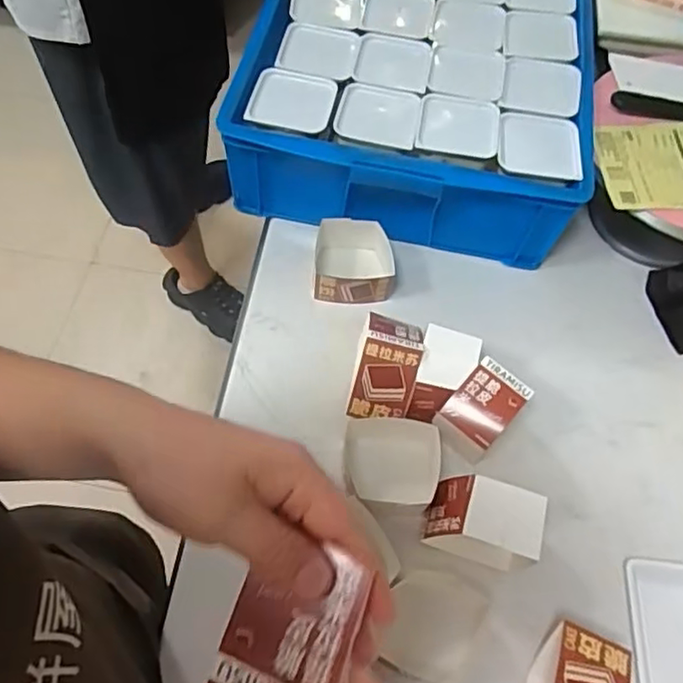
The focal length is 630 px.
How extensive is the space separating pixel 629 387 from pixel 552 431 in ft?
0.376

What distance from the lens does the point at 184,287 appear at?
1.638m

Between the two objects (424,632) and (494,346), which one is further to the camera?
(494,346)

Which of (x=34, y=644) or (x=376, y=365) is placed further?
(x=376, y=365)

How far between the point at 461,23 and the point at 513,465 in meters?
0.565

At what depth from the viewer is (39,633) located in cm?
32.6

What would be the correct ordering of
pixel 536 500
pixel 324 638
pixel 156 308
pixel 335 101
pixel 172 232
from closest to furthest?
pixel 324 638
pixel 536 500
pixel 335 101
pixel 172 232
pixel 156 308

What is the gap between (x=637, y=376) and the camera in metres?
0.752

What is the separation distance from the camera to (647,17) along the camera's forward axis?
826mm

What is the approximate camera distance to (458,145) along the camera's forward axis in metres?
0.691

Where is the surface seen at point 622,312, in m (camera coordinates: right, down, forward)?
(0.354, -0.038, 0.796)

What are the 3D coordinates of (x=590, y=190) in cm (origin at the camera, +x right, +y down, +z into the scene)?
(26.8, -16.5, 67.8)

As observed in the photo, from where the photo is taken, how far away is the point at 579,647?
54.8 cm

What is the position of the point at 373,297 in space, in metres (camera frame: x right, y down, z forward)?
(0.039, -0.056, 0.772)

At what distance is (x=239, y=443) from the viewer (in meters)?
0.301

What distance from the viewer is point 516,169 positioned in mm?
682

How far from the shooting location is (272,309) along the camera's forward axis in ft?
2.505

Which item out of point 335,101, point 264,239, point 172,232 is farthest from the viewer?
point 172,232

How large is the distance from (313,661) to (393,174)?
1.661ft

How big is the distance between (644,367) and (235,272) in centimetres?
131.8

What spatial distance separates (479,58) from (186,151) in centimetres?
63.2

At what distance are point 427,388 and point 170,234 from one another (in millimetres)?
839

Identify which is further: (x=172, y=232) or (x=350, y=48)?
(x=172, y=232)
